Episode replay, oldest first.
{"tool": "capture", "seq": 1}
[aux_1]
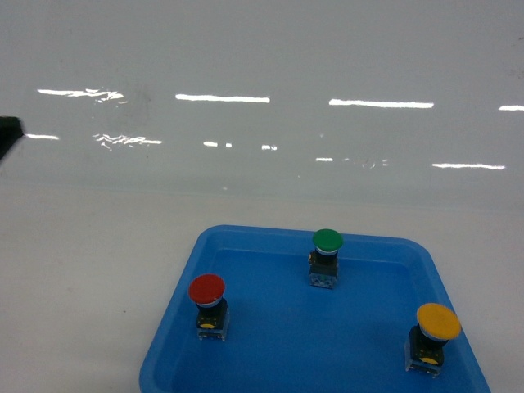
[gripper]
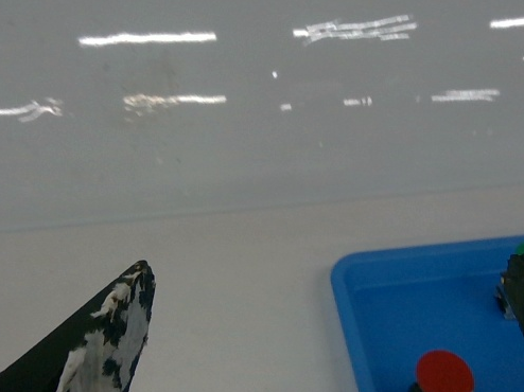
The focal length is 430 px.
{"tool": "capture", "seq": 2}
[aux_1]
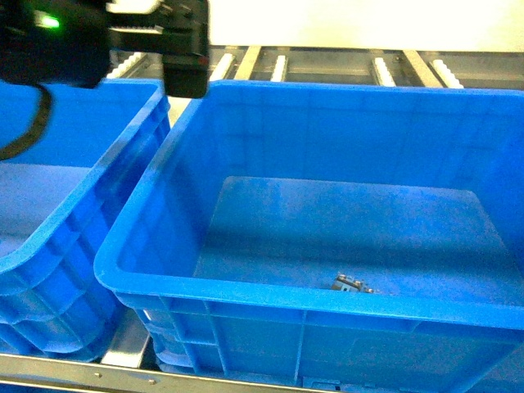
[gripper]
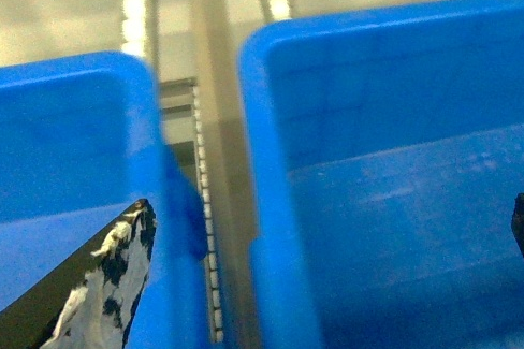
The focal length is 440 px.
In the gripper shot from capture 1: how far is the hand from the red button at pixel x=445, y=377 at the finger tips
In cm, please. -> 23.4 cm
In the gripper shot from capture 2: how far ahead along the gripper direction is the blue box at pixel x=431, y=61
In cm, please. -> 18.4 cm
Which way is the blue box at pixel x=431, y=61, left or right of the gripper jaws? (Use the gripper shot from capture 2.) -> right
